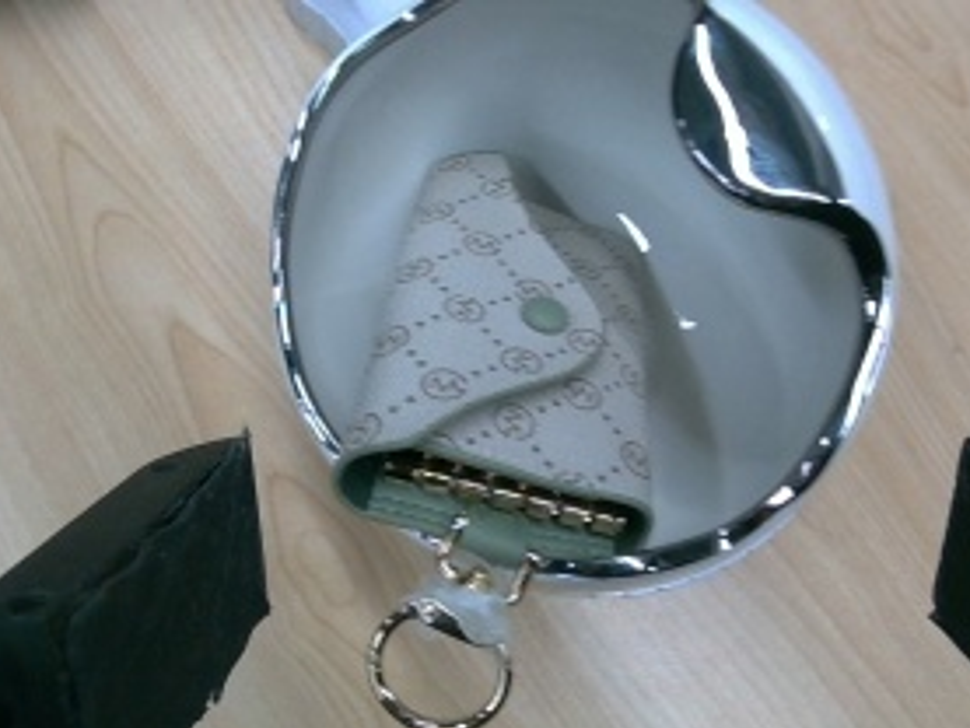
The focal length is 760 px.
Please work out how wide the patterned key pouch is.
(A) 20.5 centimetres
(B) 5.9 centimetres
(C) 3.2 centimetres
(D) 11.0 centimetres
B

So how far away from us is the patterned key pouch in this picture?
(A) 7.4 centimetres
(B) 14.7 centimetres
B

